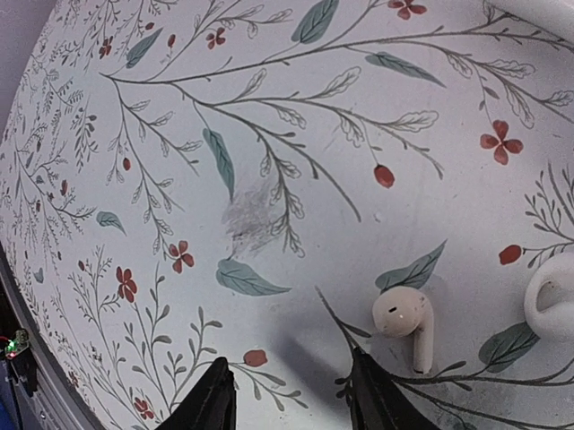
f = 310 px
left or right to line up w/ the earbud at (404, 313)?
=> right
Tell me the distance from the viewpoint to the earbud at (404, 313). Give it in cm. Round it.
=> 8 centimetres
